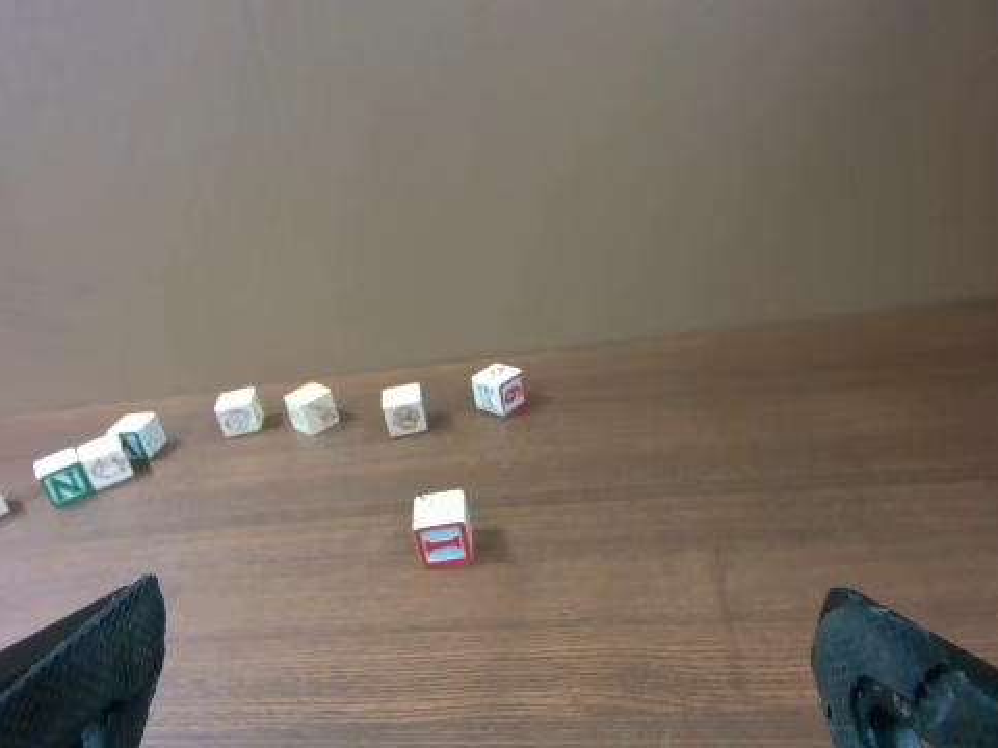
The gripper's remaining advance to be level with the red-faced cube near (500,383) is 39.6 cm.
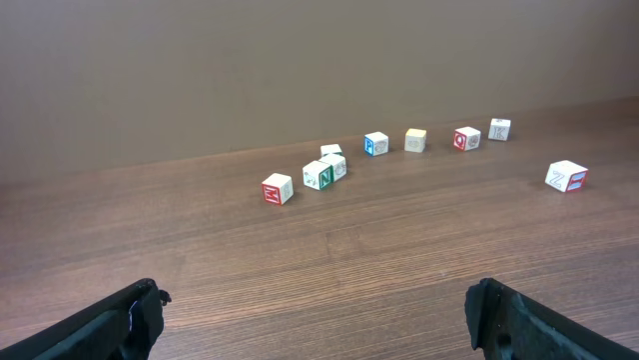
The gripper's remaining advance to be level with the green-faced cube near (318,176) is 34.4 cm.
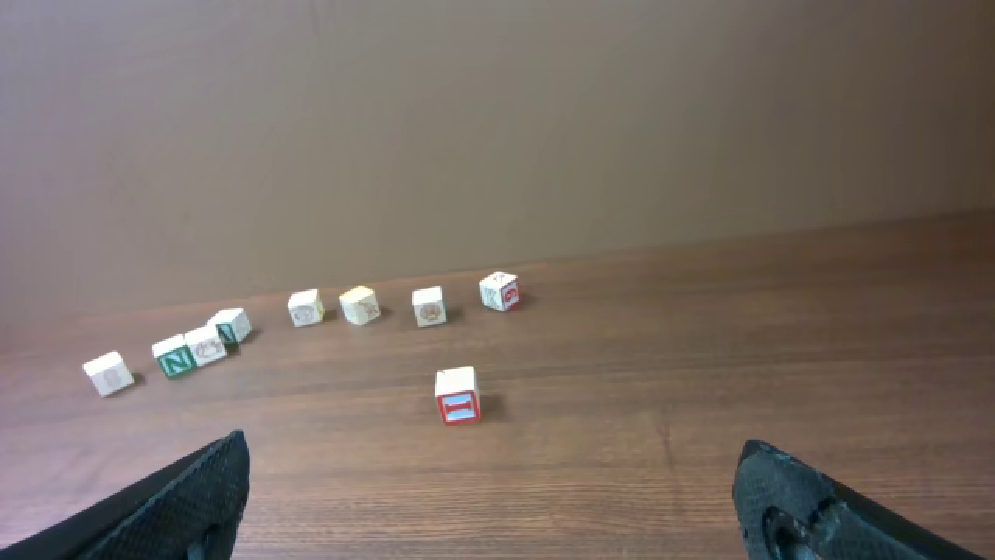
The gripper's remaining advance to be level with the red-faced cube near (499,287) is 39.6 cm.
